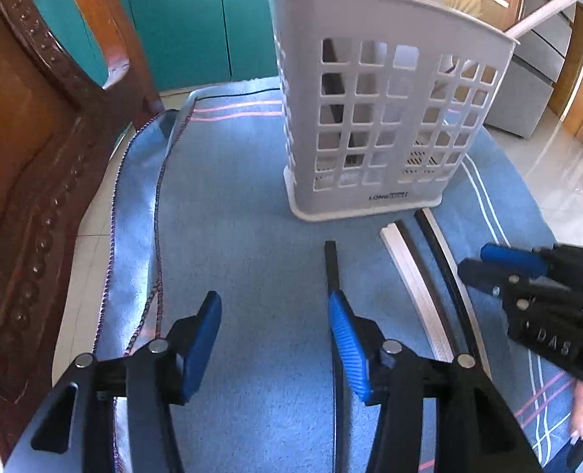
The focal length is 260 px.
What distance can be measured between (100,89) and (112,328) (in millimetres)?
174

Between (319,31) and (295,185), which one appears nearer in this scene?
(319,31)

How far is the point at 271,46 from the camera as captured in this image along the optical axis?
955mm

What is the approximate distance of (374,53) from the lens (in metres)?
0.090

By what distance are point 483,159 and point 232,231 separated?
273 mm

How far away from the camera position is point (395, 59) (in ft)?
0.308

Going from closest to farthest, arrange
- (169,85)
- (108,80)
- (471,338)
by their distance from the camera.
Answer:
(471,338), (108,80), (169,85)

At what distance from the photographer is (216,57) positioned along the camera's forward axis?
967 millimetres

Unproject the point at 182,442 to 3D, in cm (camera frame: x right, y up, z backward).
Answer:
(-5.8, -11.6, -10.2)

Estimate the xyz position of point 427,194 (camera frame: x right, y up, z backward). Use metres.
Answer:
(0.110, 0.033, -0.188)

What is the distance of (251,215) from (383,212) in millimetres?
101

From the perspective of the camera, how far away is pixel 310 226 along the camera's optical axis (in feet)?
0.615

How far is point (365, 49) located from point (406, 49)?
0.020 meters

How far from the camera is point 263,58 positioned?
1004 millimetres

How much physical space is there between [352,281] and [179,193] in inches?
5.60

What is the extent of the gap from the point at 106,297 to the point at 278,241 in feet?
0.432

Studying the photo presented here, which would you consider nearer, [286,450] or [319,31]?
[319,31]

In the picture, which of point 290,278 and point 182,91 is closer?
point 290,278

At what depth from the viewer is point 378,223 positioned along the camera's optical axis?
19.0 cm

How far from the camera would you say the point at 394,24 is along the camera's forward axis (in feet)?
0.251

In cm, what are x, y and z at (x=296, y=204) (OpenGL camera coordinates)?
(0.4, 2.3, -18.8)

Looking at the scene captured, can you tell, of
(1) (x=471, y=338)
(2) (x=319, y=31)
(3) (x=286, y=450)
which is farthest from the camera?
(1) (x=471, y=338)

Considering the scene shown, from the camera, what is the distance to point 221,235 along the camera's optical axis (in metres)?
0.176
